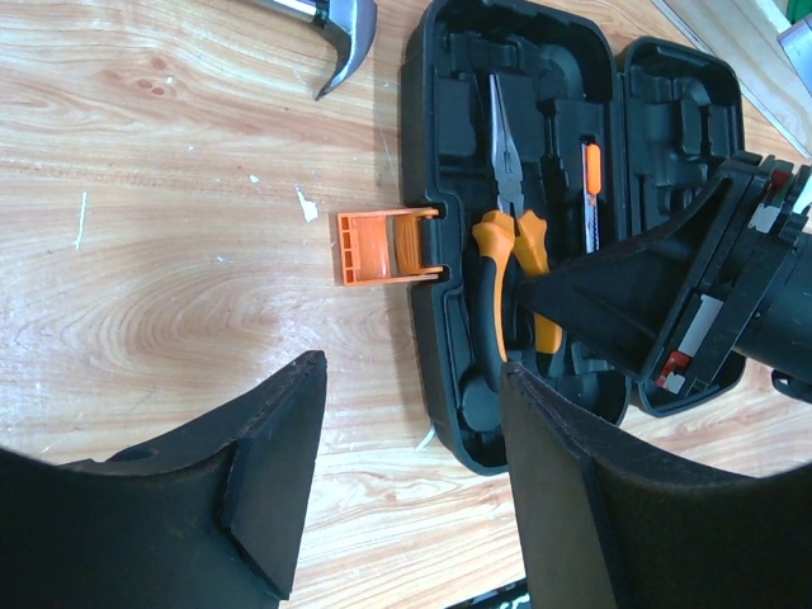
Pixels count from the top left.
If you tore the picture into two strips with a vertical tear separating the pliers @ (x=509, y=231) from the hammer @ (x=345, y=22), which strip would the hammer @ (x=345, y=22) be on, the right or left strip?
left
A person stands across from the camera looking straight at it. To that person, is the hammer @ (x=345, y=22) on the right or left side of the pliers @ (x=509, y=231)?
right
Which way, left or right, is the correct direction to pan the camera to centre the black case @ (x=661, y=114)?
right
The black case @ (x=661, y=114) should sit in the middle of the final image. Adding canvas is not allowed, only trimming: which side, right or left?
left
